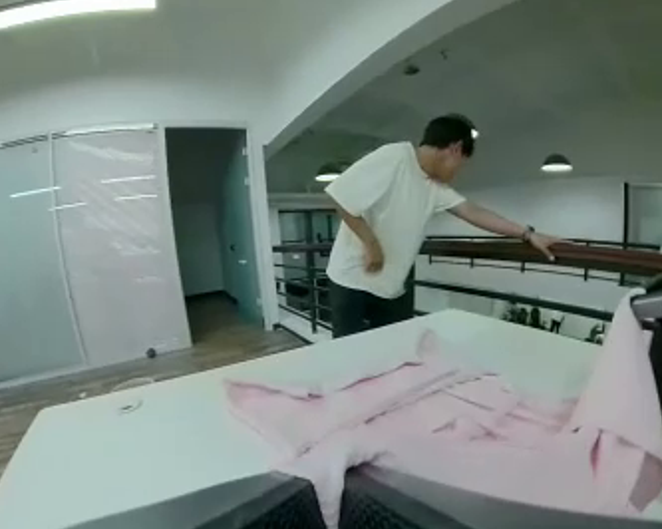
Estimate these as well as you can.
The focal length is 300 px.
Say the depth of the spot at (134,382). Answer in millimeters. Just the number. 2130
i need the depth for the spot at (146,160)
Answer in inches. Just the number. 105.3
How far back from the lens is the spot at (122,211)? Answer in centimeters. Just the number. 258.2
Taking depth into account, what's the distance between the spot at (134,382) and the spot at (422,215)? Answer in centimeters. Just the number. 253.1
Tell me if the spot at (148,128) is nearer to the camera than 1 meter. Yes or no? no
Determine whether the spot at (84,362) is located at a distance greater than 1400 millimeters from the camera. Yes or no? yes
